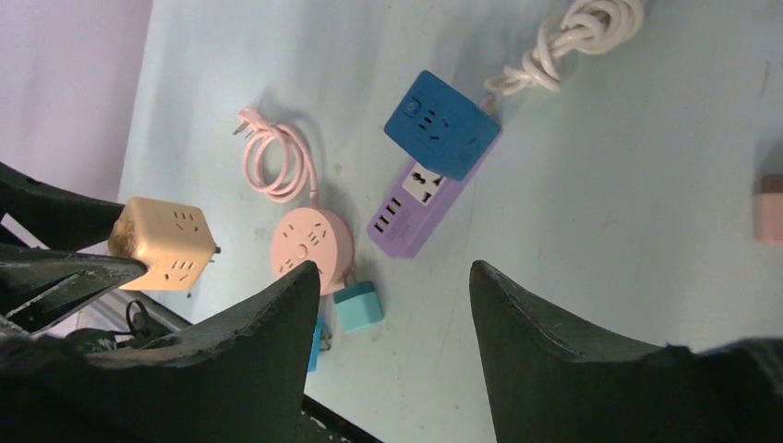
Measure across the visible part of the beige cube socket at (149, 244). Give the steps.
True size ≈ 8.0 cm
Endpoints: (108, 244), (214, 244)
Size in pixels = 214 − 108 = 106 px
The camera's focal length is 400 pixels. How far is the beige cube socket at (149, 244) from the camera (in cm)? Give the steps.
Depth = focal length × true size / size in pixels = 400 × 8.0 / 106 = 30.2 cm
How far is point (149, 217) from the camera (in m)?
0.300
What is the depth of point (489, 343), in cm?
11.6
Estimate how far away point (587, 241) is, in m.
0.323
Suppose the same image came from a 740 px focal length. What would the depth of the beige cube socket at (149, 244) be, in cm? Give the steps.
Depth = focal length × true size / size in pixels = 740 × 8.0 / 106 = 55.8 cm
